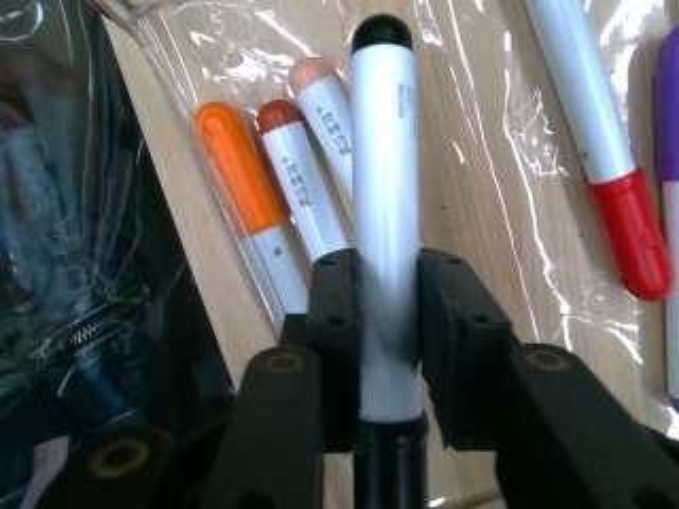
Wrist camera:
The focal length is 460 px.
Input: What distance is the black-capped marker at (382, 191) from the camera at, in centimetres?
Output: 9 cm
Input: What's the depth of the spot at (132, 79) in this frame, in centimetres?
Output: 17 cm
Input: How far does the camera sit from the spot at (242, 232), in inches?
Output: 7 in
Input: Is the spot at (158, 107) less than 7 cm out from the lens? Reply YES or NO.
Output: NO
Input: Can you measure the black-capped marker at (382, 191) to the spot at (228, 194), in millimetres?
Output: 91 mm
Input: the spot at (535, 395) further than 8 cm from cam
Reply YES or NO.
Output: NO
